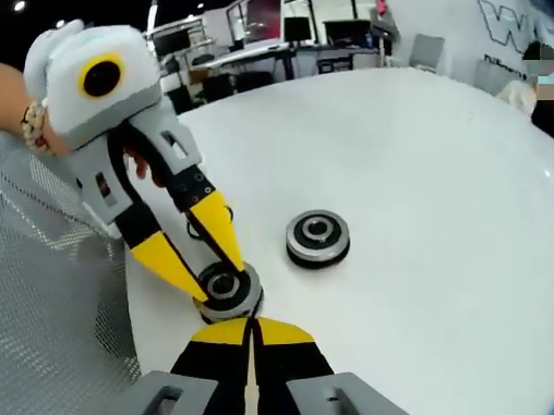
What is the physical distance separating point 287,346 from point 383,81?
2.177 feet

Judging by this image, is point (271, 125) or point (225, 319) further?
point (271, 125)

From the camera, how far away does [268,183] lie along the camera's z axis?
0.751 feet

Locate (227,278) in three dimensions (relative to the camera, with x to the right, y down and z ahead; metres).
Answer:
(-0.029, 0.042, 0.130)

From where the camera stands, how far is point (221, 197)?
13.5cm

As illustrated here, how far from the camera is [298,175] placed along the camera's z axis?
23.1cm

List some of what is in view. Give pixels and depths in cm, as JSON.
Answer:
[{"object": "metal wheel", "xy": [230, 291], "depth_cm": 12.4}]

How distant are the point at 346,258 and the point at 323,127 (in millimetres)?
219

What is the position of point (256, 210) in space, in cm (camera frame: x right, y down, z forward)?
(-1.8, 0.3, 20.1)

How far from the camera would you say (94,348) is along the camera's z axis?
0.351 feet

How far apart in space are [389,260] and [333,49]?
2221 mm

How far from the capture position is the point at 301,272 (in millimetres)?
148

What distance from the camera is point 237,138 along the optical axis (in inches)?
12.85

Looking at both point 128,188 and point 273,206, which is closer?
point 128,188

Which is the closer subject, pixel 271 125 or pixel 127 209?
pixel 127 209

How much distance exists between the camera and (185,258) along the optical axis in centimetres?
17.0

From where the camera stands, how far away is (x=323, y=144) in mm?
274

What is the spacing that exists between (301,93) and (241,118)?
0.174 metres
